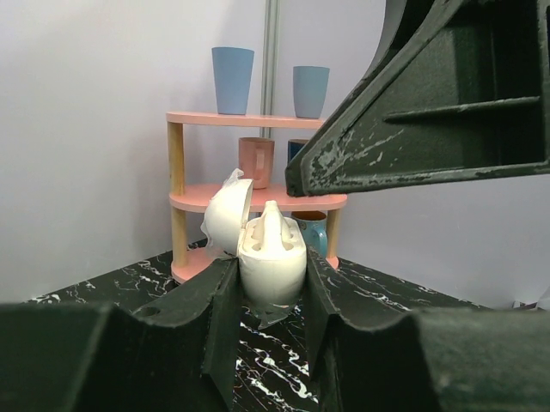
distance camera the spot at pixel (x=186, y=23)
Options: 1.376 m | 2.491 m | 0.760 m | 4.509 m
0.760 m
Guess how far the spot at pixel (x=404, y=93) is from the lens.
Options: 0.234 m | 0.114 m | 0.481 m
0.114 m
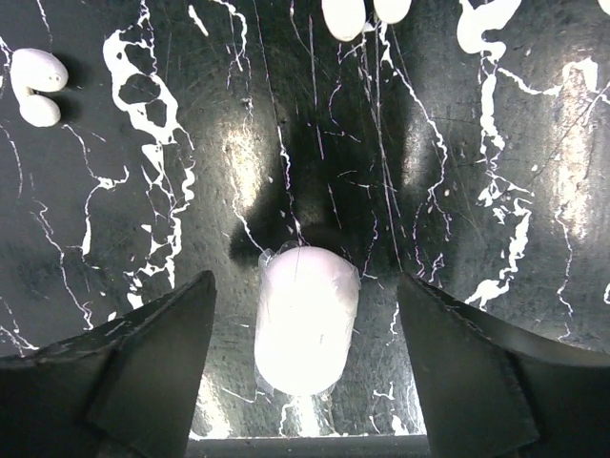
distance camera the spot at pixel (x=456, y=82)
Options: 0.549 m | 0.130 m | 0.063 m | 0.267 m
0.130 m
Guess how far the spot at pixel (x=259, y=220) is from the lens.
Options: 0.158 m | 0.274 m
0.158 m
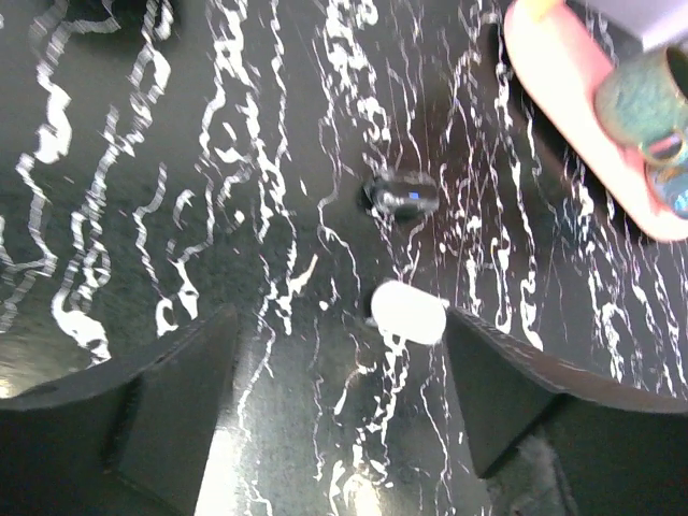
distance camera the spot at pixel (x=4, y=244)
Options: 0.490 m | 0.112 m | 0.234 m | 0.053 m
0.234 m
Guess how far the spot at pixel (x=41, y=162) is from the lens.
Options: 0.543 m | 1.169 m | 0.252 m
0.252 m
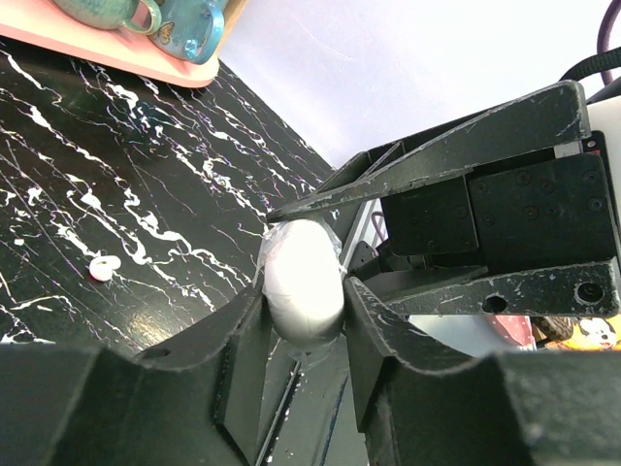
distance camera the spot at pixel (x=438, y=221)
Options: 1.225 m | 0.351 m | 0.656 m | 0.188 m
0.188 m
Guess how far the spot at pixel (x=464, y=83) is from the lens.
Options: 0.673 m | 1.104 m | 0.411 m
0.673 m
